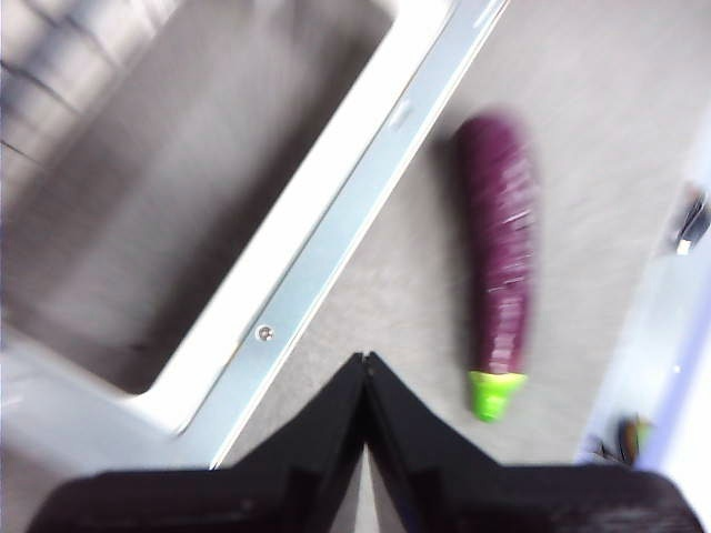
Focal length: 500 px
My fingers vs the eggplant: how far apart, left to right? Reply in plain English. Seen from the wrist camera, the eggplant is offset from the fingertips by 7.2 centimeters right.
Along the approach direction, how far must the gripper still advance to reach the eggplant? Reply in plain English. The remaining forward travel before the fingers are even with the eggplant is 15.4 centimeters.
